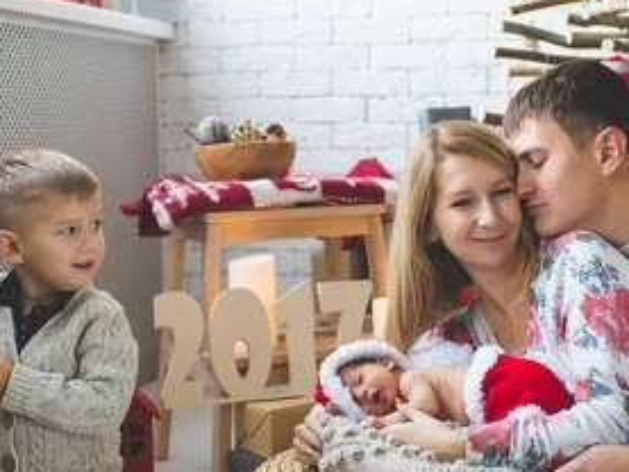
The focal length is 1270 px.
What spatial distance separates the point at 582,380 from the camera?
1.83 metres

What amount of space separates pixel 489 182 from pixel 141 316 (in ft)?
6.81

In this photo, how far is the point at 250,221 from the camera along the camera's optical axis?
9.71 ft

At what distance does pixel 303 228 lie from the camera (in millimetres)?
3021

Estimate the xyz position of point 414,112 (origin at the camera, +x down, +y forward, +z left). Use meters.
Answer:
(-0.38, 3.90, -0.31)

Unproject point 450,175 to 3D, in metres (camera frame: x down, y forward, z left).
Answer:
(-0.10, 2.07, -0.22)

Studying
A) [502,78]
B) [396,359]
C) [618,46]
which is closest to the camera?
[396,359]

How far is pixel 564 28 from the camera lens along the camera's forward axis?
12.3 ft

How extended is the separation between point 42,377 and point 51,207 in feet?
0.93

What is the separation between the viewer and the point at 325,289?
2660 millimetres

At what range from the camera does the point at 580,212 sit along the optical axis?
1966mm

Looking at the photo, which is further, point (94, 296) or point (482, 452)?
point (94, 296)

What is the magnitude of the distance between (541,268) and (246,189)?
3.41ft

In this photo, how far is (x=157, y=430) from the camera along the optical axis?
3.06 m

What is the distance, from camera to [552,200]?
198 centimetres

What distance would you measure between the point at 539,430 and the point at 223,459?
975 mm

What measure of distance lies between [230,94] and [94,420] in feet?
6.87

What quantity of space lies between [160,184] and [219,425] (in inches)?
25.1

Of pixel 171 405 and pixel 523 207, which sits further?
pixel 171 405

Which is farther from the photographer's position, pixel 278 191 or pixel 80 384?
pixel 278 191

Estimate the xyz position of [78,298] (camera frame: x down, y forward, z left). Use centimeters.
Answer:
(11, 223, 41)

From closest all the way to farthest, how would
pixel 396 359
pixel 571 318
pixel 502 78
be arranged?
pixel 571 318, pixel 396 359, pixel 502 78

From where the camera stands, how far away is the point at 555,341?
78.0 inches
